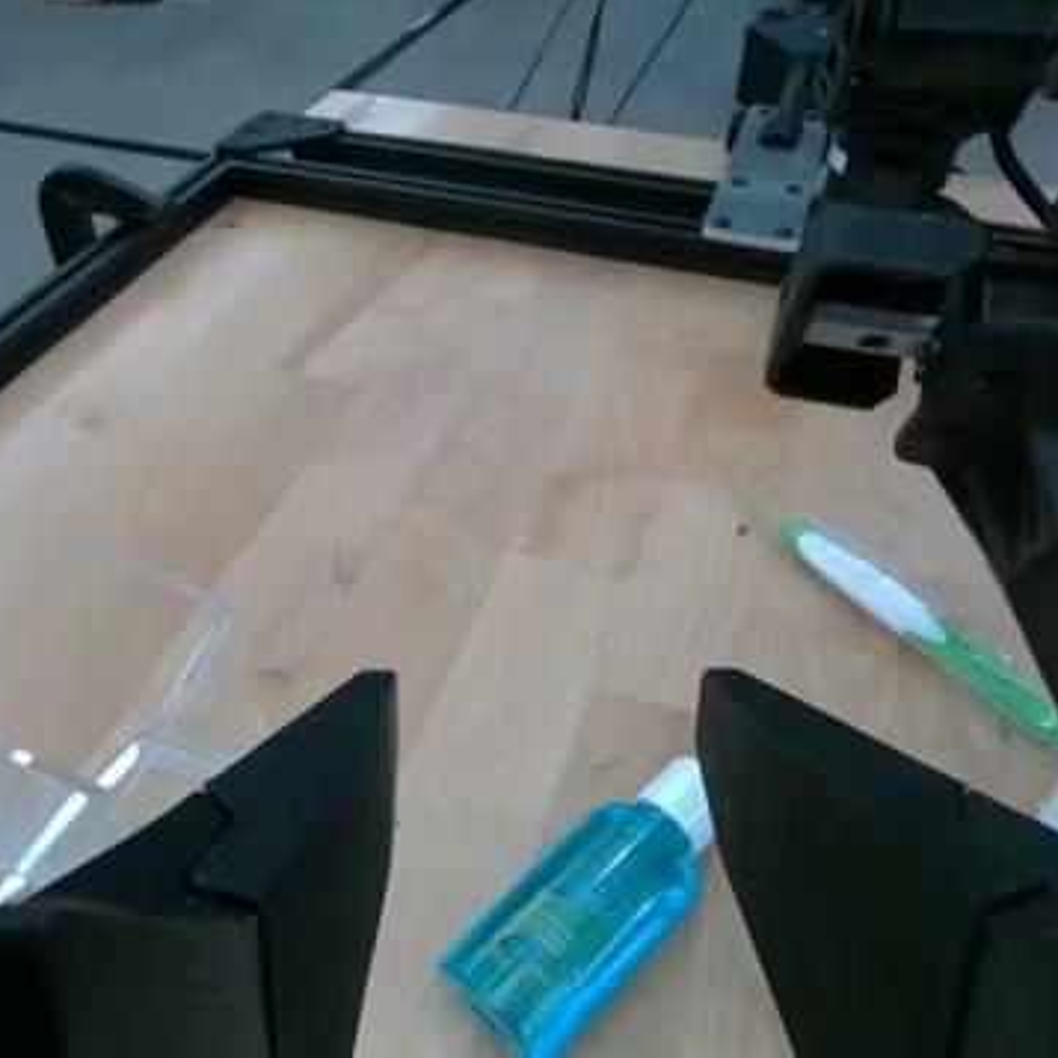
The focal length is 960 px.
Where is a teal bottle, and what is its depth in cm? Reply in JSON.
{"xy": [573, 902], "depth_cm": 24.0}
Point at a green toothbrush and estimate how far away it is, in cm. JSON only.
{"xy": [932, 632], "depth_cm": 31.5}
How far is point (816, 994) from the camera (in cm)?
8.0
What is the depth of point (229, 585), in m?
0.348
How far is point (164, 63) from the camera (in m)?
3.109
